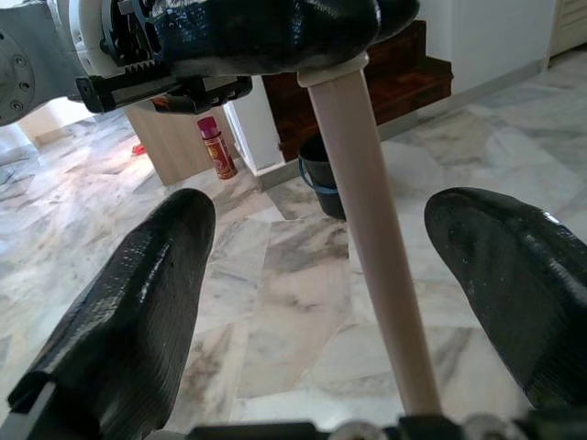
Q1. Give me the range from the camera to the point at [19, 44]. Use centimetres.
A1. Close to 17.4 cm.

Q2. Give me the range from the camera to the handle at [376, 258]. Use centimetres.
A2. Close to 15.5 cm.

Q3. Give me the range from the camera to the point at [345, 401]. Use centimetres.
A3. Close to 90.1 cm.

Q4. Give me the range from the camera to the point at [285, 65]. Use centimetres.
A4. Close to 10.0 cm.

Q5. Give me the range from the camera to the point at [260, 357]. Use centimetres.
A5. Close to 104.8 cm.

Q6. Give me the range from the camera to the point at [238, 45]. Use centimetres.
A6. Close to 9.5 cm.

